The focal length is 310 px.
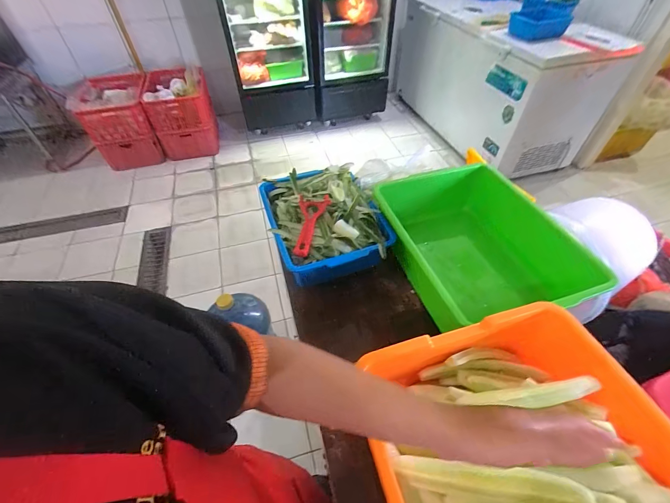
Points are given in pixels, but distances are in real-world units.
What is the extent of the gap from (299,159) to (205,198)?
0.842 meters

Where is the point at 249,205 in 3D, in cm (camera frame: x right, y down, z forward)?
(-59.8, -32.4, 218.7)

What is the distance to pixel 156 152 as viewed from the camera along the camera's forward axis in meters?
2.072

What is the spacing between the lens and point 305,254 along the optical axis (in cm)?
61.8

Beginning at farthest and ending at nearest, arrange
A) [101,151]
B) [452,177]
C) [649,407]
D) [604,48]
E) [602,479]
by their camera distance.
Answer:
[101,151] > [604,48] > [452,177] > [649,407] > [602,479]

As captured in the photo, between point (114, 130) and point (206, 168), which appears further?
point (206, 168)

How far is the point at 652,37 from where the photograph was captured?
1.726 m

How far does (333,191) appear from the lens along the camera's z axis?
27.59 inches

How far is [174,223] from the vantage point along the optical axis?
79.18 inches

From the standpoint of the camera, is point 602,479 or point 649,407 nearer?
point 602,479

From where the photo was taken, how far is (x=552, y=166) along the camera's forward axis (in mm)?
2278

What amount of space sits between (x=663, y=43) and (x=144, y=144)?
3.104m

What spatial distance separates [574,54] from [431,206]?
176.4 centimetres

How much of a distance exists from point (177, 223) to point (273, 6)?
1.447 m

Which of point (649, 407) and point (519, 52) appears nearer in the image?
point (649, 407)

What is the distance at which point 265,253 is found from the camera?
6.418 ft

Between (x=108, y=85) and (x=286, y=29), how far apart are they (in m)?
1.222

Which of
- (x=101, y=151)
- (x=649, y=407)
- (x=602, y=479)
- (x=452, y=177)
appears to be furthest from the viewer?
(x=101, y=151)

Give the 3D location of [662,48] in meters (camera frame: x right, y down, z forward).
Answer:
(1.812, -1.121, 1.727)

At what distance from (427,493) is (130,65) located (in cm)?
270.8

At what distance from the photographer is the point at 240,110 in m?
2.409

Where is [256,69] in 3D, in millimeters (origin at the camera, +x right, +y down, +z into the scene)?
(-538, -1247, 2138)

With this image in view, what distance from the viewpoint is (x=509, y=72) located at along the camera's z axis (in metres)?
1.980
